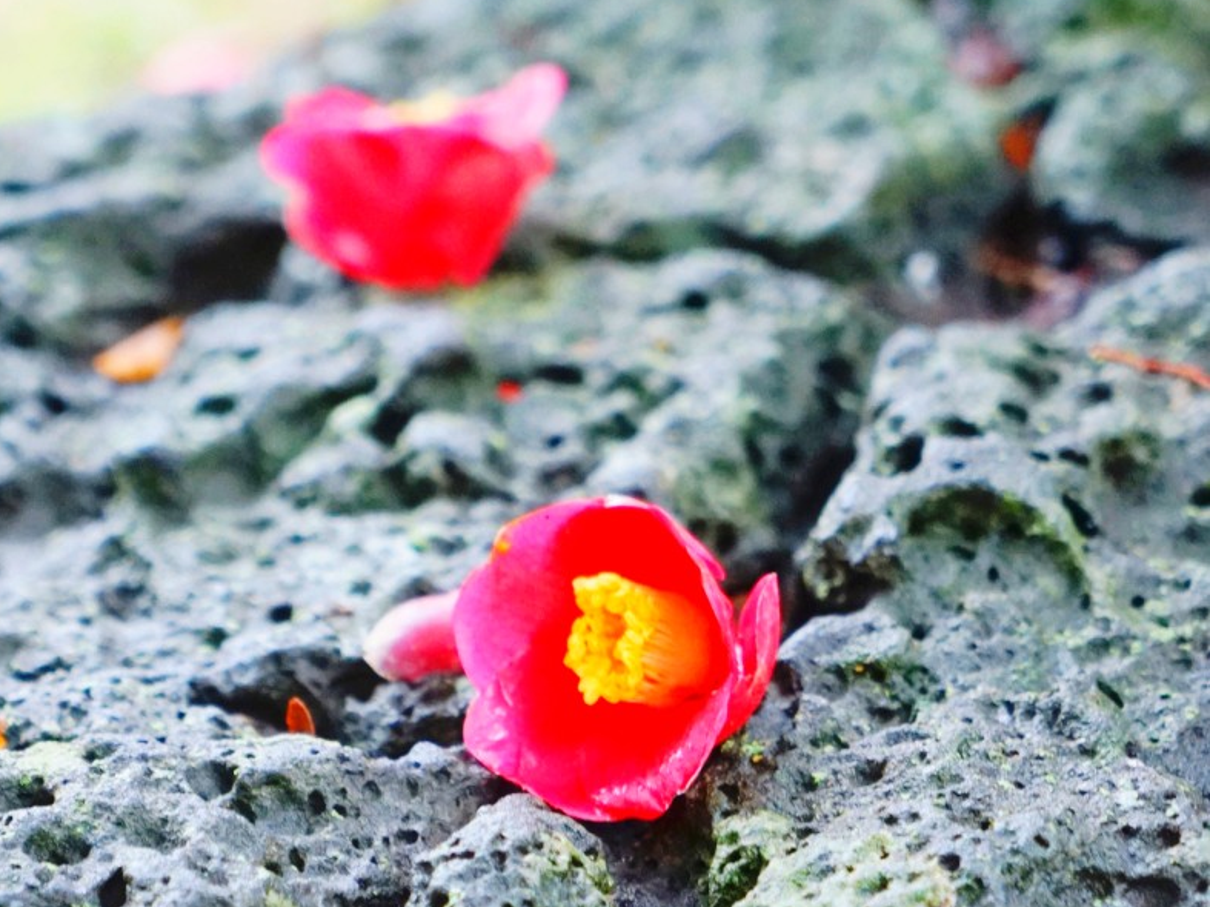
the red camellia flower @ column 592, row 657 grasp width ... 51 mm
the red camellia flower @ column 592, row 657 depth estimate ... 429 mm
